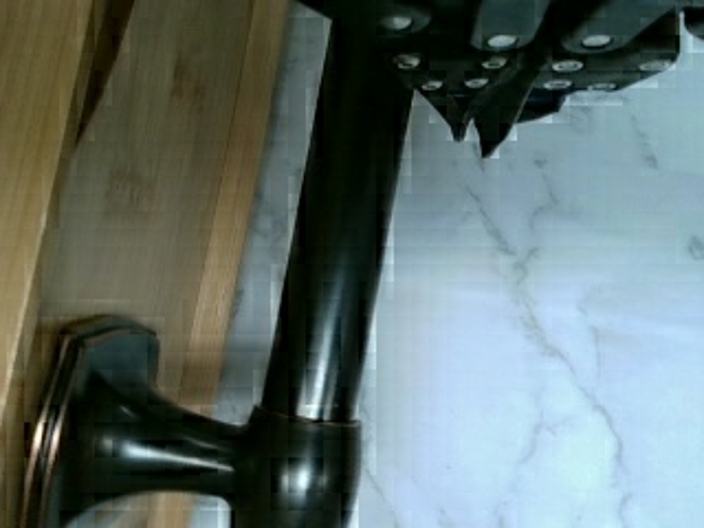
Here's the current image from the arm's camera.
**From where the camera stands, is the point at column 256, row 348 or the point at column 9, row 260 closer?**
I'd say the point at column 9, row 260.

**Give me the range from the camera to the point at column 399, row 287. No need to be exact.**
Estimated at 23 cm.

**The point at column 256, row 364 — depth? No need to be exact.**
Roughly 23 cm.

